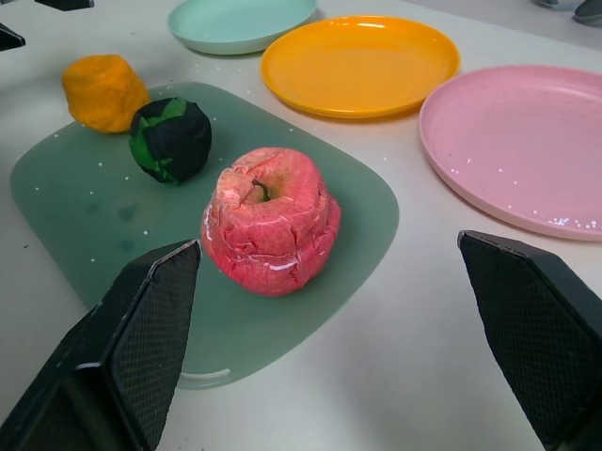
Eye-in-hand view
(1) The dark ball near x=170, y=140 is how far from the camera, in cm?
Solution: About 25.6 centimetres.
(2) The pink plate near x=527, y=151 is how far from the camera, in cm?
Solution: About 28.3 centimetres.
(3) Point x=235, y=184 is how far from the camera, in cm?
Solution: About 18.5 centimetres.
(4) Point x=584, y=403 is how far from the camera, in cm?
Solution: About 6.0 centimetres.
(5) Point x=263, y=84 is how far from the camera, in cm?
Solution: About 38.9 centimetres.
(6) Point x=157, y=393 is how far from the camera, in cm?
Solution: About 7.0 centimetres.
